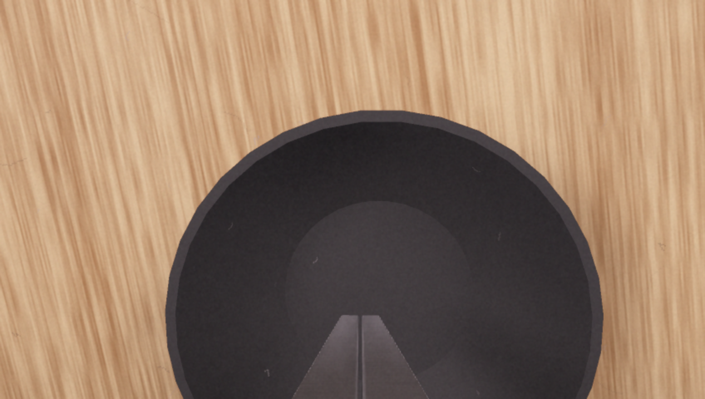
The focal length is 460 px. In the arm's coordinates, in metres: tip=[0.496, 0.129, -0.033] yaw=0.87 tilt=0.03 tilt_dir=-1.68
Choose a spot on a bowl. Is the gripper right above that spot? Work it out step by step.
Bowl: pixel (391, 252)
Where the gripper would land: (362, 280)
Error right in the picture ≈ 0.009 m
Error up in the picture ≈ 0.011 m
Picture right, in the arm's axes = (cos(yaw), sin(yaw)) = (cos(0.87), sin(0.87)) = (0.645, 0.764)
Picture up, in the arm's axes = (-sin(yaw), cos(yaw)) = (-0.764, 0.645)
Move = error right × picture right + error up × picture up = 0.009 × (0.645, 0.764) + 0.011 × (-0.764, 0.645) = (-0.003, 0.014) m
Target = tip + move = (0.496, 0.129) + (-0.003, 0.014) = (0.493, 0.143) m
Length of the move = √((-0.003)² + 0.014²) = 0.014 m
Lined up (within 0.02 m)? 0.014 < 0.02, so yes
